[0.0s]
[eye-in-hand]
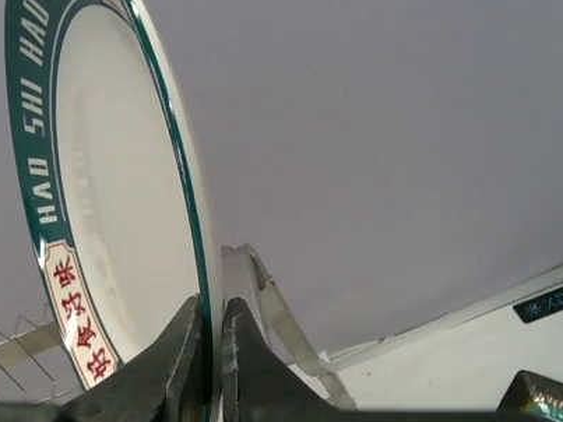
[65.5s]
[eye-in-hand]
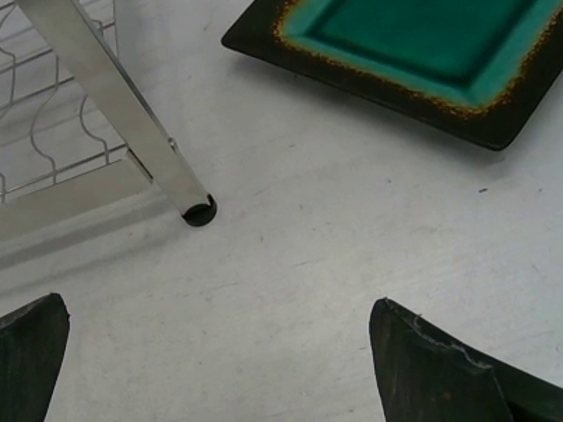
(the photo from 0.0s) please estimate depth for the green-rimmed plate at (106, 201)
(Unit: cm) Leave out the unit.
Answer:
24.7
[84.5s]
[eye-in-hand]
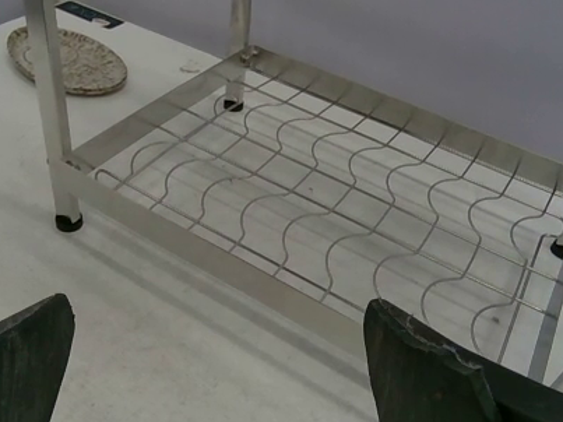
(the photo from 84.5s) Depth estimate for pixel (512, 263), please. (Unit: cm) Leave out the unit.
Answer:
51.1
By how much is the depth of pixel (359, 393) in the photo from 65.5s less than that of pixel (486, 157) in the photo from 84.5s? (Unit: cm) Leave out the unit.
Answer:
26.8
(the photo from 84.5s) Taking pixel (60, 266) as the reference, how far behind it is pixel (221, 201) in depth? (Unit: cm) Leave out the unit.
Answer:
8.8
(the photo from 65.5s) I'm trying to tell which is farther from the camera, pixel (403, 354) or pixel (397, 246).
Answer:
pixel (397, 246)
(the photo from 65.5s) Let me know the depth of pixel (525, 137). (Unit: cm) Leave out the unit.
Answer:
32.1
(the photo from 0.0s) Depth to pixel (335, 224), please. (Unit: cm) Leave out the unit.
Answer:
66.7
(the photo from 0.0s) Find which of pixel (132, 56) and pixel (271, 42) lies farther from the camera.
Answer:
pixel (271, 42)
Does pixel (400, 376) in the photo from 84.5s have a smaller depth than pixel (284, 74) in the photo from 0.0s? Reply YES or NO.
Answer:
YES
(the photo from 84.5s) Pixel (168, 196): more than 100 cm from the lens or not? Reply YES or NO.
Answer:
NO
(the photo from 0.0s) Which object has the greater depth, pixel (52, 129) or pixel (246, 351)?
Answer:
pixel (52, 129)
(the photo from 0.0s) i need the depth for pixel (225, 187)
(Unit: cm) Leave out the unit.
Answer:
60.2
